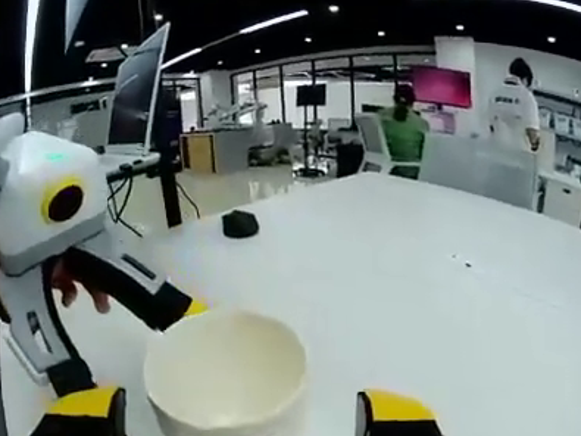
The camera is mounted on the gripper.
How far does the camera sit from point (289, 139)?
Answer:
523.8 centimetres
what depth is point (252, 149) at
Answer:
517.3 centimetres
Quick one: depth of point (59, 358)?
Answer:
11.5 centimetres
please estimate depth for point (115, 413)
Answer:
7.1 centimetres
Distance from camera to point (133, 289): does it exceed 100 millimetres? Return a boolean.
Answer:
True
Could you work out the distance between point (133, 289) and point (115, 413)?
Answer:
11.3 centimetres
